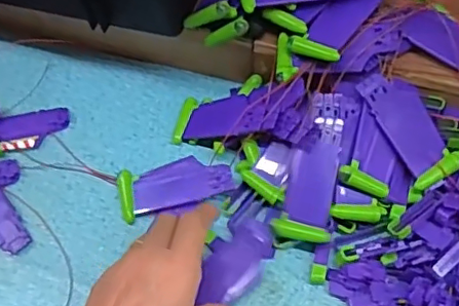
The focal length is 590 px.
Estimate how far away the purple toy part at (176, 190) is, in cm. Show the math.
Edges: (120, 198), (233, 173)
True size ~ 9.1 cm
Size in pixels = sqrt((233 - 120)**2 + (198 - 173)**2) = 116 px
Depth = focal length * true size / size in pixels = 590 * 9.1 / 116 = 46.3 cm
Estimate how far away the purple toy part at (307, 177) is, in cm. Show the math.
Edges: (319, 94), (300, 242)
True size ~ 10.8 cm
Size in pixels = sqrt((319 - 300)**2 + (242 - 94)**2) = 149 px
Depth = focal length * true size / size in pixels = 590 * 10.8 / 149 = 42.8 cm
